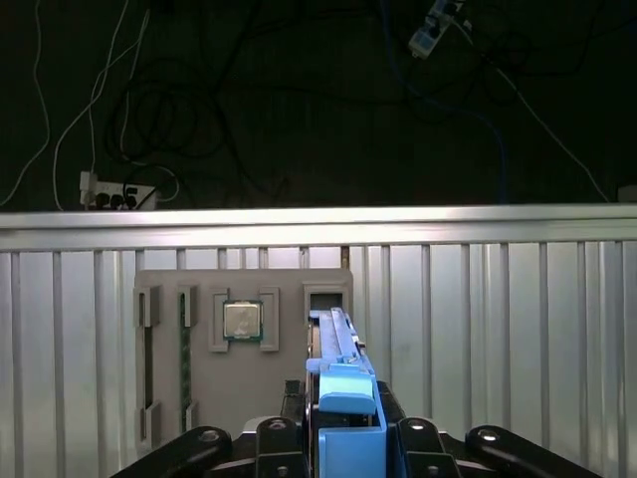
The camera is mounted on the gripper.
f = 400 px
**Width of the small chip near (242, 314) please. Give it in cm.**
3.4

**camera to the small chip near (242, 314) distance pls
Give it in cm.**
36.3

